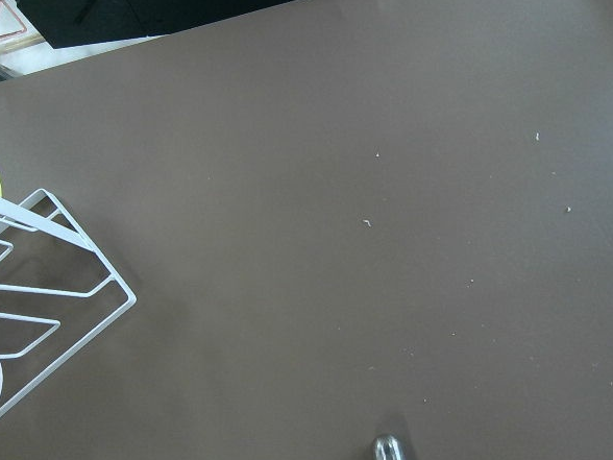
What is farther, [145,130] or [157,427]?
[145,130]

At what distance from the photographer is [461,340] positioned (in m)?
0.405

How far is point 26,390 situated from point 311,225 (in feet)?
0.894

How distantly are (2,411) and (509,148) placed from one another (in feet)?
1.605

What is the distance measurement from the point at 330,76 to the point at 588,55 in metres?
0.247

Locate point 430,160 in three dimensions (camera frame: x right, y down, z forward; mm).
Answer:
(112, -63, 441)

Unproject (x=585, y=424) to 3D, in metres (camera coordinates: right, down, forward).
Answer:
(0.225, 0.156, 0.388)

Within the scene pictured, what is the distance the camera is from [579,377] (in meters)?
0.397

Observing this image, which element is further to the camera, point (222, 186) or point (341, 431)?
point (222, 186)

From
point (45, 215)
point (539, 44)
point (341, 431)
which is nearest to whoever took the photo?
point (341, 431)

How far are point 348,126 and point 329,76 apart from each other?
54mm

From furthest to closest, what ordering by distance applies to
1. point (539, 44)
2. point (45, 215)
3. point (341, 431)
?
point (539, 44)
point (45, 215)
point (341, 431)

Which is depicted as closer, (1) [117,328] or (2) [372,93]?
(1) [117,328]

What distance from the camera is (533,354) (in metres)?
0.401

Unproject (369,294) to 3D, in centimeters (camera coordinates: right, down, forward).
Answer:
(5.4, 5.5, 41.4)

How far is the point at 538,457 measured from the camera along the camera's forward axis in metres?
0.383

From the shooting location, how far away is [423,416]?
392mm

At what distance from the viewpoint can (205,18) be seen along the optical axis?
1.695 feet

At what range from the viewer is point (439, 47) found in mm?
467

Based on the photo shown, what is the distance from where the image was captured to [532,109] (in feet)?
1.479

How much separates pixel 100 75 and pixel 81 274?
0.192 metres

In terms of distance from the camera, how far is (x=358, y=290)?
0.415 metres

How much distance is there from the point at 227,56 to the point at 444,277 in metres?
0.289
